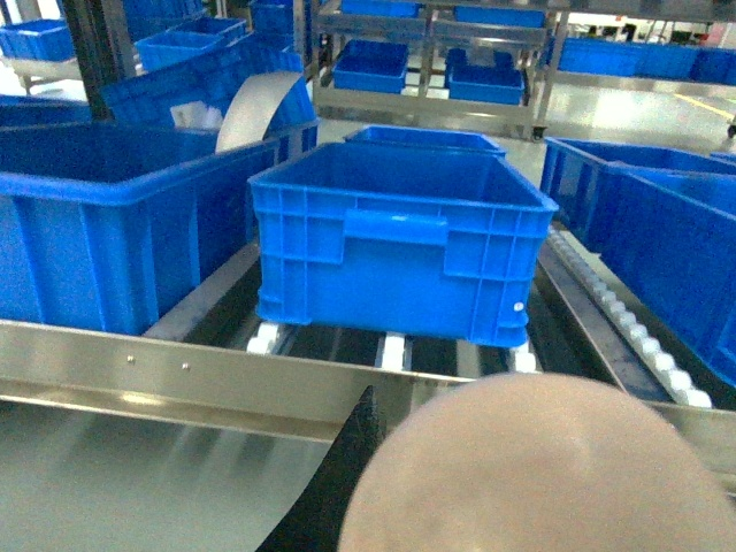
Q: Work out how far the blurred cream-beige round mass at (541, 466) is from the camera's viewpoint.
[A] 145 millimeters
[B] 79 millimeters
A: [B] 79 millimeters
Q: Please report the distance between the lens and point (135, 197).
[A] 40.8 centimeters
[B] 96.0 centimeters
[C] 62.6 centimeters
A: [A] 40.8 centimeters
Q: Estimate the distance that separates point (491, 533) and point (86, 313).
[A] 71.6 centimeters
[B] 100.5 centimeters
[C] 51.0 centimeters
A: [C] 51.0 centimeters
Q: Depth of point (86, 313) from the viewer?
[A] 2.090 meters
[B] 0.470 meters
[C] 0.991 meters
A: [B] 0.470 meters
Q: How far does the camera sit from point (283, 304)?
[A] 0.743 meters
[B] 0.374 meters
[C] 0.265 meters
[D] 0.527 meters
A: [D] 0.527 meters
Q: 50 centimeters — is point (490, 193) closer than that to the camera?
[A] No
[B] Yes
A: [A] No
